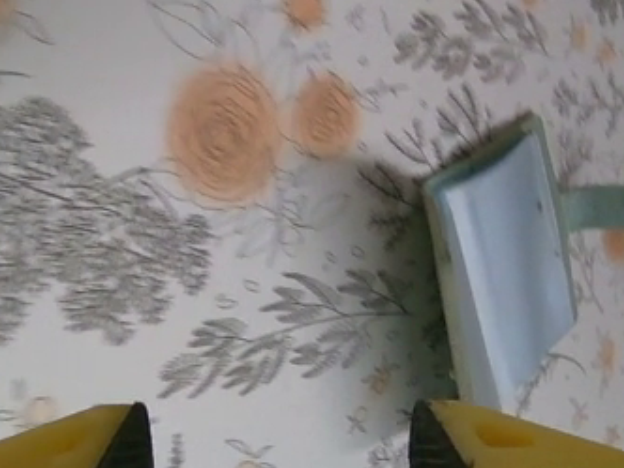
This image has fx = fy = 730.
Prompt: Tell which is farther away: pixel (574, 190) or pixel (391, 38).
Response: pixel (574, 190)

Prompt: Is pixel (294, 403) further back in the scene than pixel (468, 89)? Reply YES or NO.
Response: NO

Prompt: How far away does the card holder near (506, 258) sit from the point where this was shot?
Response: ~297 mm

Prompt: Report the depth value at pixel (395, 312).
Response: ~276 mm

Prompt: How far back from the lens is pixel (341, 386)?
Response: ~259 mm

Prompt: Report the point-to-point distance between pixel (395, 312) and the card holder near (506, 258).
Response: ~54 mm

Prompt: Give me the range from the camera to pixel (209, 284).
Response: ~217 mm

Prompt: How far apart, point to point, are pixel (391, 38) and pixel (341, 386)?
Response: ~125 mm

